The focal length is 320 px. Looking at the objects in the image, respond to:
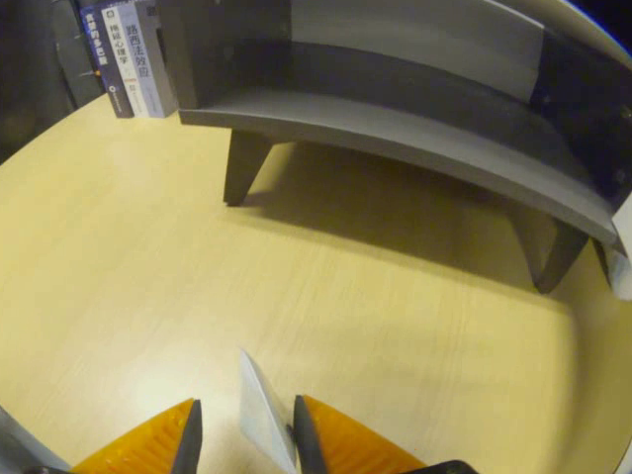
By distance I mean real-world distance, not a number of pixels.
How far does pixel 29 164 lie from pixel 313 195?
17.69 inches

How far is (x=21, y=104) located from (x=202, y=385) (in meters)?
0.875

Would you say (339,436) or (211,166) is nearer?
(339,436)

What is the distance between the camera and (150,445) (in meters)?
0.077

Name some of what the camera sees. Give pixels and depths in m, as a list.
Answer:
- cabinet (399, 90): 0.255 m
- tabletop (122, 288): 0.230 m

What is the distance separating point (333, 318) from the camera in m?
0.235

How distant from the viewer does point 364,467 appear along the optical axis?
0.075 m

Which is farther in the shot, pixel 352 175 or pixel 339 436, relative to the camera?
pixel 352 175

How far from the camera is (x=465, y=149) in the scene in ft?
0.642

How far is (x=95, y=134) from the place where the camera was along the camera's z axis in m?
0.409

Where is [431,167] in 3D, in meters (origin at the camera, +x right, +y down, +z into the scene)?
(0.074, -0.051, 0.192)

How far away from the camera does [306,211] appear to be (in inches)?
12.16

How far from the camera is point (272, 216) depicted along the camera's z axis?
30.1 cm

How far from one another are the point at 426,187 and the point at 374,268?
0.502 ft

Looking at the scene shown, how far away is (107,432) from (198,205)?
24.7 cm

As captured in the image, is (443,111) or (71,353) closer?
(71,353)

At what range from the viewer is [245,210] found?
11.93 inches

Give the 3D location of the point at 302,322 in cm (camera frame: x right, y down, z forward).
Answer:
(-0.9, 7.1, 22.9)
